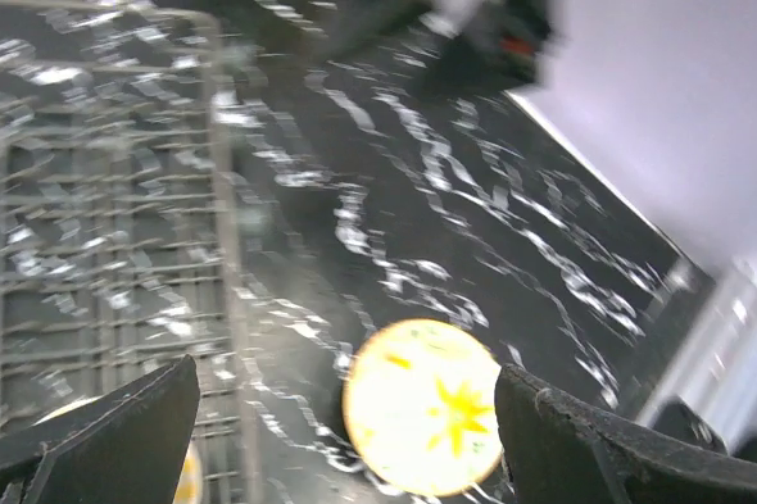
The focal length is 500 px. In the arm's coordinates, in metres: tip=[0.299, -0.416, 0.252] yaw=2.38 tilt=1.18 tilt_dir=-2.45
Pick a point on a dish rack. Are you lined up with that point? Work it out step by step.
Dish rack: pixel (95, 253)
Where the gripper would land, going straight down: (255, 426)
Error right in the picture ≈ -0.126 m
Error up in the picture ≈ 0.122 m
Picture right, in the arm's axes = (cos(yaw), sin(yaw)) = (cos(2.38), sin(2.38)) = (-0.724, 0.690)
Picture up, in the arm's axes = (-sin(yaw), cos(yaw)) = (-0.690, -0.724)
Move = error right * picture right + error up * picture up = -0.126 * (-0.724, 0.690) + 0.122 * (-0.690, -0.724) = (0.007, -0.175) m
Goal = tip + move = (0.299, -0.416) + (0.007, -0.175) = (0.306, -0.591) m
Length of the move = sqrt(0.007^2 + (-0.175)^2) = 0.175 m
Lined up (within 0.02 m)? 0.175 >= 0.02, so no
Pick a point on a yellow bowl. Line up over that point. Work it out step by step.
Yellow bowl: pixel (417, 398)
Where the gripper would land, going straight down: (255, 426)
Error right in the picture ≈ 0.123 m
Error up in the picture ≈ 0.023 m
Picture right, in the arm's axes = (cos(yaw), sin(yaw)) = (cos(2.38), sin(2.38)) = (-0.724, 0.690)
Picture up, in the arm's axes = (-sin(yaw), cos(yaw)) = (-0.690, -0.724)
Move = error right * picture right + error up * picture up = 0.123 * (-0.724, 0.690) + 0.023 * (-0.690, -0.724) = (-0.105, 0.068) m
Goal = tip + move = (0.299, -0.416) + (-0.105, 0.068) = (0.194, -0.348) m
Length of the move = sqrt((-0.105)^2 + 0.068^2) = 0.125 m
Lined up before moving (within 0.02 m)? 0.125 >= 0.02, so no
